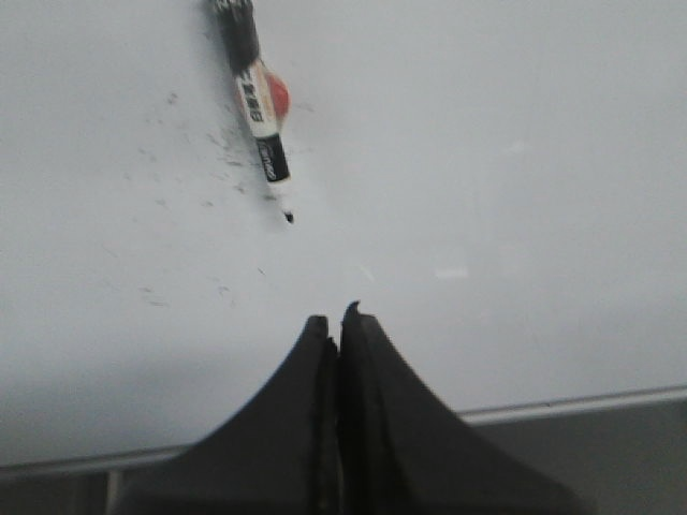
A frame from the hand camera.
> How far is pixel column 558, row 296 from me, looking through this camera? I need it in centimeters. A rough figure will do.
Roughly 41 cm from the viewpoint.
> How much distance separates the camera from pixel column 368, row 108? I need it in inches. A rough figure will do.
The camera is 13 in from pixel column 368, row 108.
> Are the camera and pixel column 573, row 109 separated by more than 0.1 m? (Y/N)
Y
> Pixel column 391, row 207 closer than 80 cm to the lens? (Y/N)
Y
